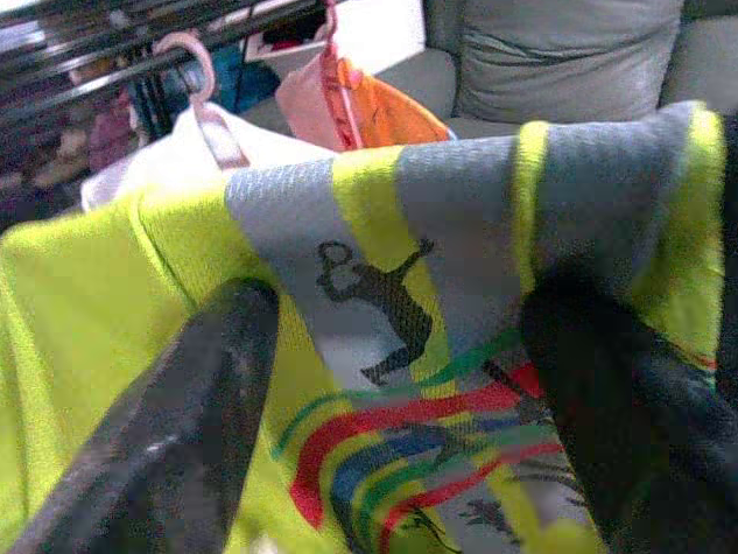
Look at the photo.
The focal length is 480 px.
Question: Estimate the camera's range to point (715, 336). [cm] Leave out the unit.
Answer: 7.9

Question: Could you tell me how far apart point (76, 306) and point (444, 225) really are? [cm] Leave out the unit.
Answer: 8.7

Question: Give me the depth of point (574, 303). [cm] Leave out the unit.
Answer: 8.4

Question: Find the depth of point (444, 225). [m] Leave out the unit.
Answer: 0.084

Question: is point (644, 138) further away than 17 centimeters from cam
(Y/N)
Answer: N

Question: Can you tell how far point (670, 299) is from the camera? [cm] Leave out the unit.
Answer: 8.2

